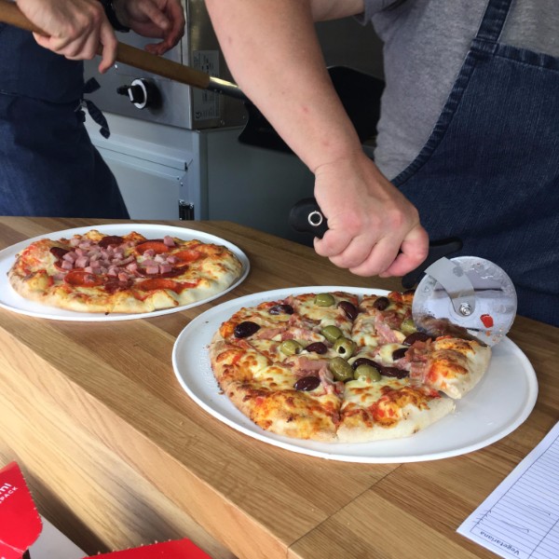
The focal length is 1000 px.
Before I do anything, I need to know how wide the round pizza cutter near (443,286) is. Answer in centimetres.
around 8.8 centimetres
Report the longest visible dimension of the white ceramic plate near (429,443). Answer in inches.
around 11.9 inches
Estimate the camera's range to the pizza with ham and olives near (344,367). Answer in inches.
around 34.7 inches
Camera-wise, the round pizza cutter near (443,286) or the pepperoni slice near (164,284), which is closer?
the round pizza cutter
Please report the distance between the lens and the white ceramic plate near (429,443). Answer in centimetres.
around 80.8 centimetres
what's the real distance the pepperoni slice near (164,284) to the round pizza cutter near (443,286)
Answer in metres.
around 0.324 metres
